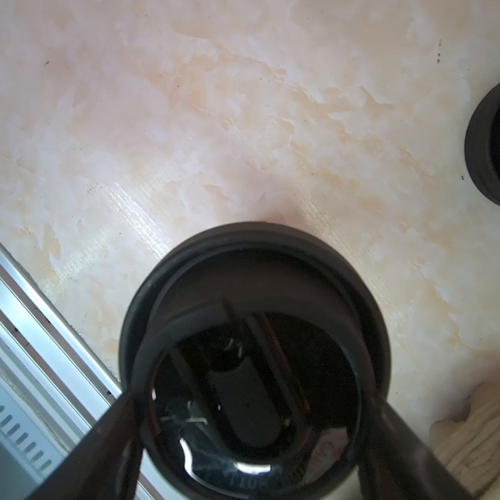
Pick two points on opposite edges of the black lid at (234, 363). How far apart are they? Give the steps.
Real size ≈ 8.4 cm
Opposite edges: (118, 363), (390, 363)
Size in the image = 390 − 118 = 272 px
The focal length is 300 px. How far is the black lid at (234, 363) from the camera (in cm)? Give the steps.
Depth = focal length × real size ÷ size in the image = 300 × 8.4 ÷ 272 = 9.3 cm
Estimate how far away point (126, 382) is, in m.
0.094
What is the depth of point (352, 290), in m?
0.089
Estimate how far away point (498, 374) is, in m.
0.228
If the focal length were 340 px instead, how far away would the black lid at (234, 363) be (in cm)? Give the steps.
Depth = focal length × real size ÷ size in the image = 340 × 8.4 ÷ 272 = 10.5 cm
